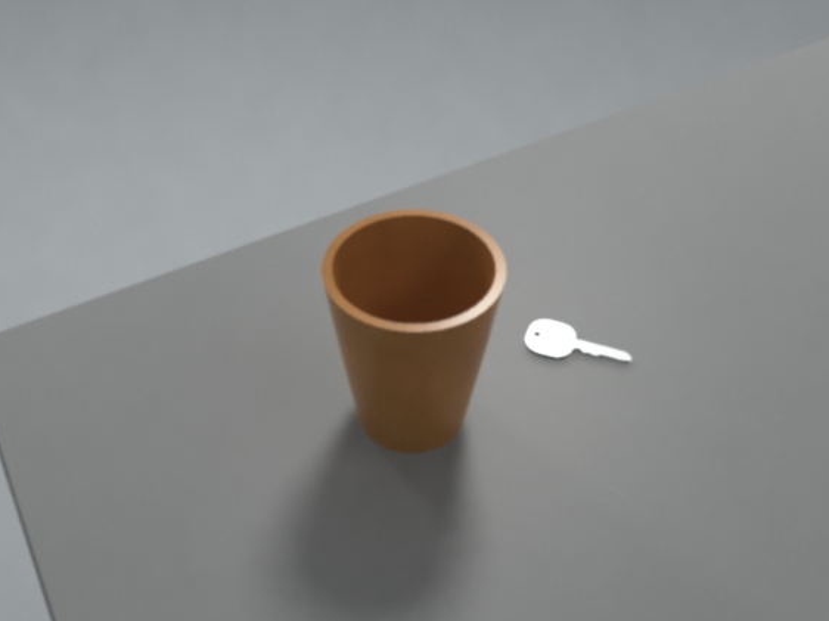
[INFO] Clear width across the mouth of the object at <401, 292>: 65 mm
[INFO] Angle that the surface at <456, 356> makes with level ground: 83°
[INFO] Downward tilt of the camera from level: 44°
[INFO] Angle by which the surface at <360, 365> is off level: 83°
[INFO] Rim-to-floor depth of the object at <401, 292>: 85 mm
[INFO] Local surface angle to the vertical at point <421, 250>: 6°
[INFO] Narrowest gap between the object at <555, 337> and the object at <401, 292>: 45 mm
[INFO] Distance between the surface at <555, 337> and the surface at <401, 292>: 94 mm
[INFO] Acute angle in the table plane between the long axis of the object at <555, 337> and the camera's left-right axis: 20°
